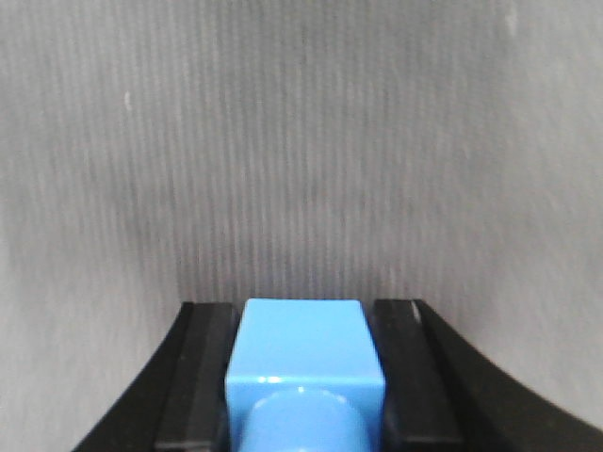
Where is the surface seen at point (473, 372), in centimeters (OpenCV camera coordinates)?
(3.1, 2.9, 8.5)

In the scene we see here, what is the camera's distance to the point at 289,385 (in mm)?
84

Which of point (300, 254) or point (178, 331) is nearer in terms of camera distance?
point (178, 331)

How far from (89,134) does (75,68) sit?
1.5 centimetres

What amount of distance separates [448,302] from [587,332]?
0.037 m

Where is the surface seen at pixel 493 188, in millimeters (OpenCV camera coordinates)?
(47, -5, 115)

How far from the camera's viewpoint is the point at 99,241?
0.121m

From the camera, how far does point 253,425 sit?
80 millimetres

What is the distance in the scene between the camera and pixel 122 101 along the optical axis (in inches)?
4.41

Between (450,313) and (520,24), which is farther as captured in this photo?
(450,313)

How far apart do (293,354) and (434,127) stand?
0.062 m

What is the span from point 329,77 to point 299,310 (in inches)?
2.14

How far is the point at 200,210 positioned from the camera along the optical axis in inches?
4.66

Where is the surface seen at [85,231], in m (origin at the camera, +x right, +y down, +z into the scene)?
(-0.055, 0.005, 0.120)

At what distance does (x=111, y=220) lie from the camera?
11.9 centimetres

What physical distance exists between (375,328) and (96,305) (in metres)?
0.074

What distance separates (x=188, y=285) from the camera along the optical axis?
123mm

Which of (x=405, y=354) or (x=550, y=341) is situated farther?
(x=550, y=341)

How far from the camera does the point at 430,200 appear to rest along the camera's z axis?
0.117 metres

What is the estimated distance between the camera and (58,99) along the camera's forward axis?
112mm

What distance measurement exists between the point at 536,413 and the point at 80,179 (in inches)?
4.26
